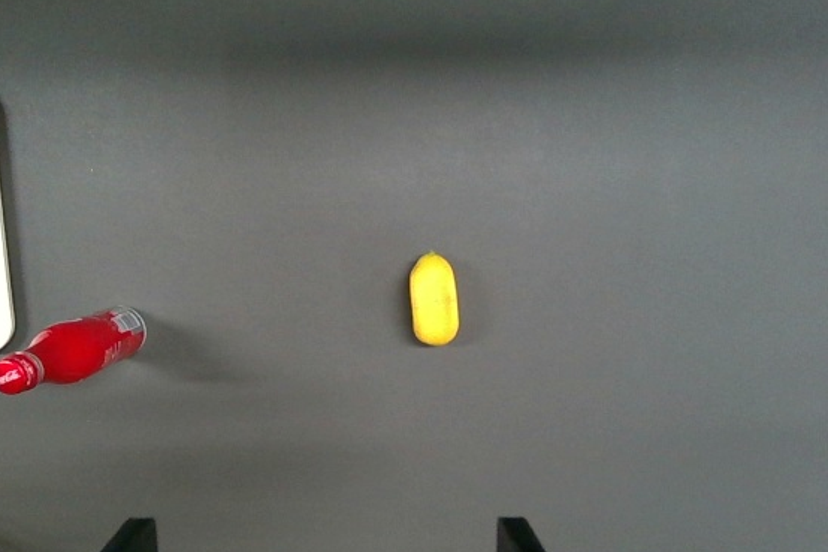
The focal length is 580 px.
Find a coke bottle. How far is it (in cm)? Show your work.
Pixel: (68, 350)
Opposite edges: (61, 324), (76, 382)
Apparent size = √((76 − 61)² + (382 − 324)²) = 60 px
True size ≈ 5.0 cm
Depth = focal length × true size ÷ apparent size = 580 × 5.0 ÷ 60 = 48.3 cm
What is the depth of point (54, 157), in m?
0.56
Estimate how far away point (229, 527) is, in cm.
62.1
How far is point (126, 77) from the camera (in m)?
0.54
